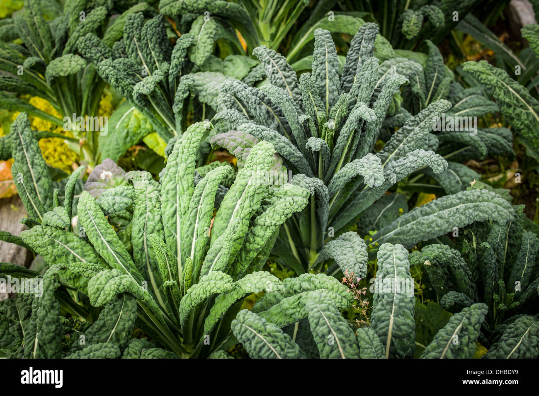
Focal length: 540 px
the rosette of leaves at (343,152) physical width ... 519 mm
width of the green stalk at (313,232) in scene ... 26 mm
range the green stalk at (313,232) to the rosette of leaves at (343,152) ... 174 mm
distance from camera to the rosette of leaves at (343,152) ... 1097 mm
